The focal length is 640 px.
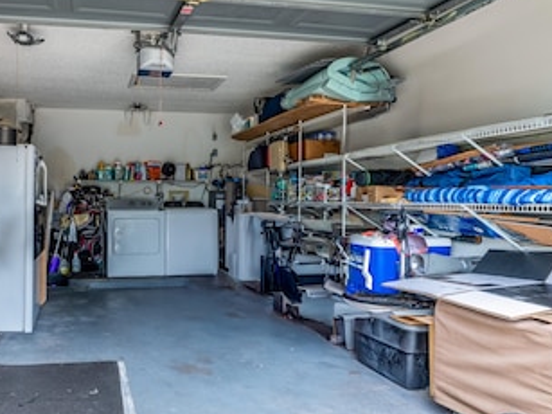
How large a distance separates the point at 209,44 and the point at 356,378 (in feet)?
10.1

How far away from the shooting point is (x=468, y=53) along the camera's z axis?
4.35m

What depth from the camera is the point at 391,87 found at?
5.30 metres

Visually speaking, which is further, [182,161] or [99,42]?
[182,161]

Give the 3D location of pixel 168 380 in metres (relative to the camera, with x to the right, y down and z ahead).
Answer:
(-0.67, 1.09, 4.10)

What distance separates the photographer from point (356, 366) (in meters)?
4.37

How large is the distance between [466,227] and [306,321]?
7.11 ft

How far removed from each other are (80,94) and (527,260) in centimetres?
600

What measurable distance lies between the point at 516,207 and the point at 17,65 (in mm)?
5092

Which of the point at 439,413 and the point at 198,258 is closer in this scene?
the point at 439,413

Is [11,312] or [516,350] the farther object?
[11,312]

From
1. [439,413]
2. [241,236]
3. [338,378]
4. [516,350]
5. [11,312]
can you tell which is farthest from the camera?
[241,236]

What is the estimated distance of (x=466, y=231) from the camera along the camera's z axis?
4.22 metres

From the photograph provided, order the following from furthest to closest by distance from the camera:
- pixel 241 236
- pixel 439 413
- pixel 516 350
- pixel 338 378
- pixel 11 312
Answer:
pixel 241 236 > pixel 11 312 > pixel 338 378 > pixel 439 413 > pixel 516 350

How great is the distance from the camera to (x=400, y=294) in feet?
14.3

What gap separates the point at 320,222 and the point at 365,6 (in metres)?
3.02

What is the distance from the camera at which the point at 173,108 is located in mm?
9137

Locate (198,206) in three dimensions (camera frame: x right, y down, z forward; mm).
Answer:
(-1131, -11, 9774)

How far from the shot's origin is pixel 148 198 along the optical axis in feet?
31.2

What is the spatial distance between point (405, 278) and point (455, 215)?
57 centimetres

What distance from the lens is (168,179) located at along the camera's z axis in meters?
9.48

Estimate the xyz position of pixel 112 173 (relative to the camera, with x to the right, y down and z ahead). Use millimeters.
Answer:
(-2281, -467, 9341)

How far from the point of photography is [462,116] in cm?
437
